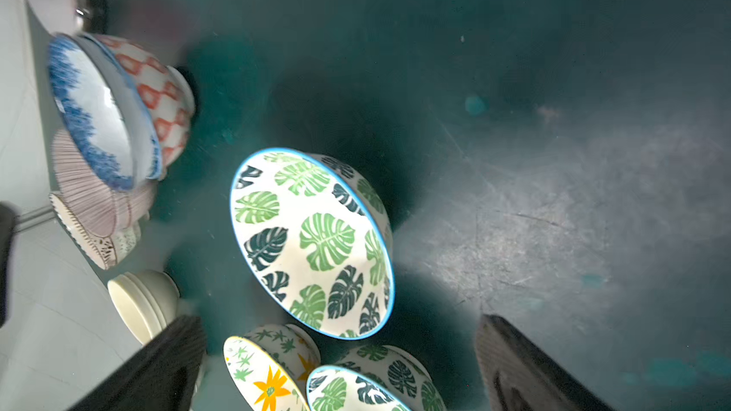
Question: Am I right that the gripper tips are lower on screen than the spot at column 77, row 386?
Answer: no

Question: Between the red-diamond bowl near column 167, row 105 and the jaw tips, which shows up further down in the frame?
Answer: the jaw tips

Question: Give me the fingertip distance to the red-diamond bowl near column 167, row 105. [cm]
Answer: 22.0 centimeters

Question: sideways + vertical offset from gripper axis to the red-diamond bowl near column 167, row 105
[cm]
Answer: 13.4 centimeters left, 2.7 centimeters up

